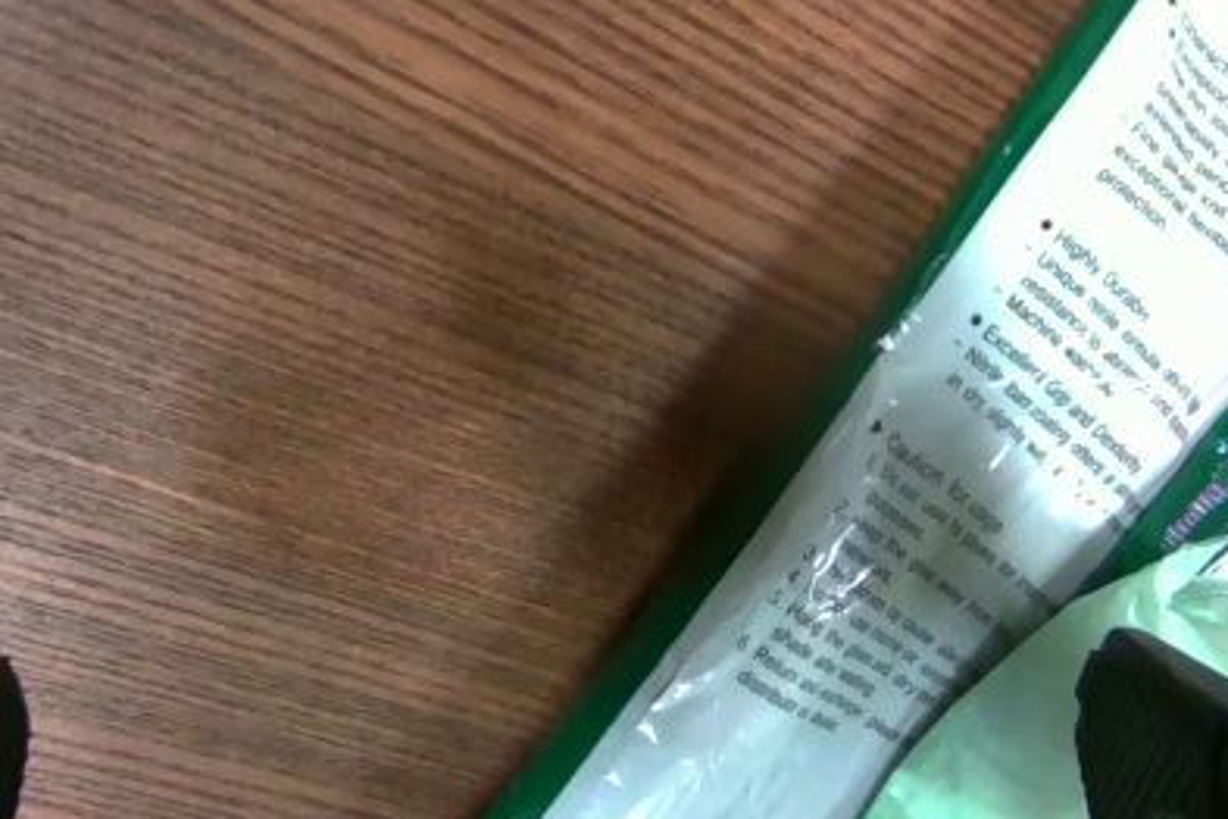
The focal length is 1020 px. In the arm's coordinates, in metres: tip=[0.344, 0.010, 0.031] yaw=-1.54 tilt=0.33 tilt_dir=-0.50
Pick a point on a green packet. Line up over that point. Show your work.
Green packet: pixel (1213, 157)
Going straight down, the gripper lands at: (494, 532)
Offset right in the image ≈ 0.104 m
Offset up in the image ≈ 0.052 m
Image right, in the arm's axes = (cos(yaw), sin(yaw)) = (cos(-1.54), sin(-1.54)) = (0.031, -1.000)
Image up, in the arm's axes = (-sin(yaw), cos(yaw)) = (1.000, 0.031)
Move = offset right · image right + offset up · image up = 0.104 · (0.031, -1.000) + 0.052 · (1.000, 0.031) = (0.055, -0.102) m
New position = tip + move = (0.344, 0.010) + (0.055, -0.102) = (0.399, -0.092) m
Length of the move = √(0.055² + (-0.102)²) = 0.116 m
Lined up already (within 0.02 m)? 0.116 ≥ 0.02, so no
